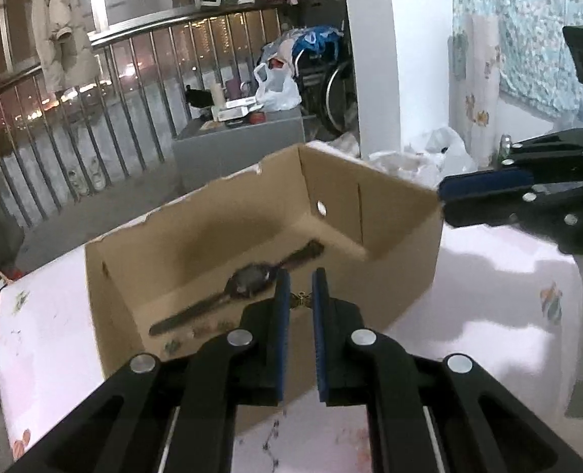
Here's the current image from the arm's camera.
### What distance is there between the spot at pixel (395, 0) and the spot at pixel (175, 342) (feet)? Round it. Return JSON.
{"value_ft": 5}

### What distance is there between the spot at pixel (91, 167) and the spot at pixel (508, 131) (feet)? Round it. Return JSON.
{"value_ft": 9}

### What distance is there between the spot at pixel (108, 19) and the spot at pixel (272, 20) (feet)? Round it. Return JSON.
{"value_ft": 4}

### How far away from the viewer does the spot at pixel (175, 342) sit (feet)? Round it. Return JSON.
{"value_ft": 1}

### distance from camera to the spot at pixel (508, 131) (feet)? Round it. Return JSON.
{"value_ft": 4}

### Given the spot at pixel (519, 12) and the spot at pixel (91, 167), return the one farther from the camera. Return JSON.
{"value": "spot at pixel (91, 167)"}

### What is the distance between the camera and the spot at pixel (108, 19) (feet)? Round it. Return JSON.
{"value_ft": 5}

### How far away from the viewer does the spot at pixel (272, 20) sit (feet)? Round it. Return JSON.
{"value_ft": 7}

